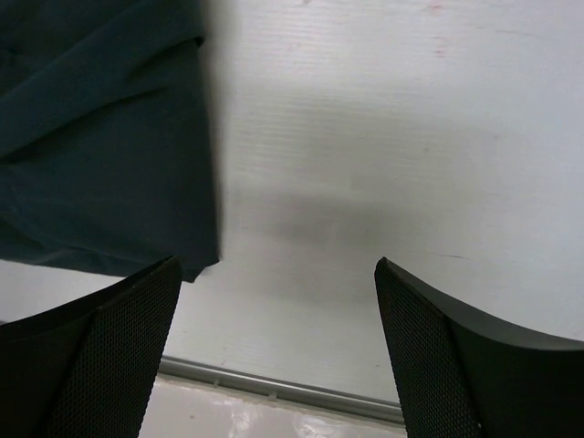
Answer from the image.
1. Compare the spot at pixel <523, 319> with the spot at pixel <443, 339>: which one is closer to the camera?
A. the spot at pixel <443, 339> B. the spot at pixel <523, 319>
A
2. Need depth of the spot at pixel <561, 211> from the camera.
A. 105 mm B. 424 mm C. 52 mm D. 211 mm
D
3. I want to know how far the spot at pixel <40, 359> is from the camera.
A. 66 mm B. 97 mm
A
4. Please report the distance between the lens and the spot at pixel <295, 137>.
A. 125 mm B. 219 mm
B
5. Is the spot at pixel <151, 156> nearer to the camera than the spot at pixel <418, 366>, or the other way round?
A. the spot at pixel <418, 366> B. the spot at pixel <151, 156>
A
